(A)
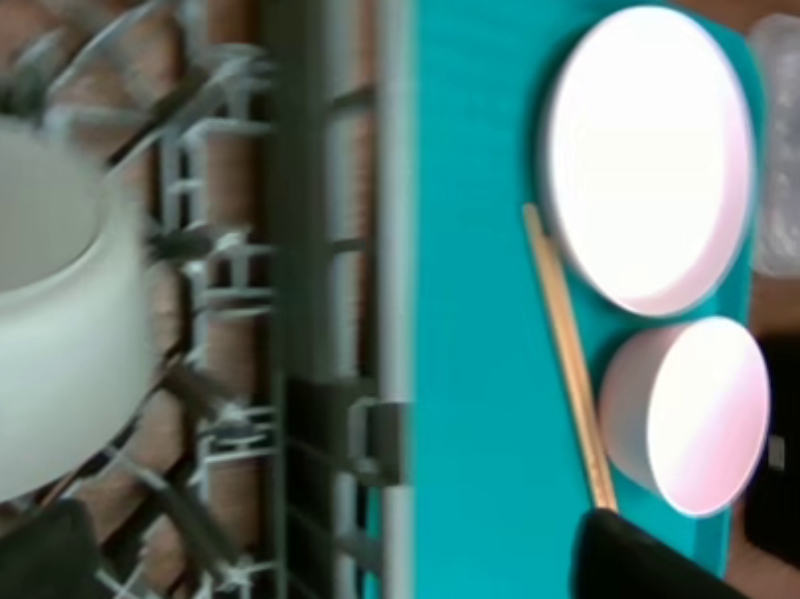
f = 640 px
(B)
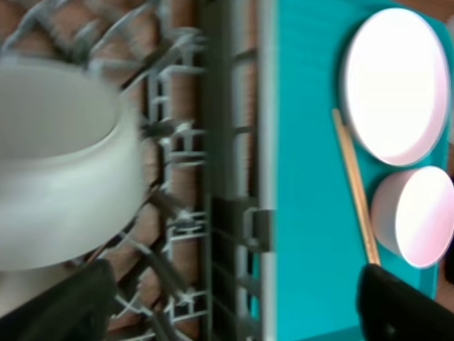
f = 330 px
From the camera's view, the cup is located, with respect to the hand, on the right.
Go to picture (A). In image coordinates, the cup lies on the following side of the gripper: right.
